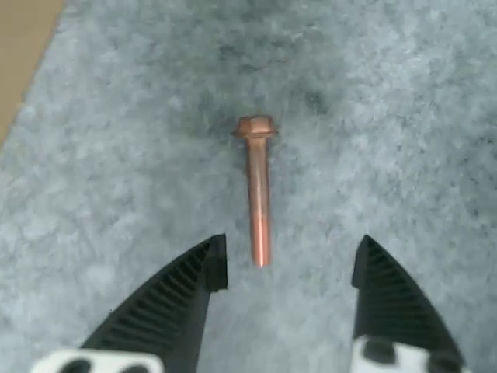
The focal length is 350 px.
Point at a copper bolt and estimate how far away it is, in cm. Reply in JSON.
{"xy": [258, 194], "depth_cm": 17.0}
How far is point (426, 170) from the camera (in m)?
0.182
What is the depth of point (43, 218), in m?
0.177
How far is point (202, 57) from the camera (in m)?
0.168
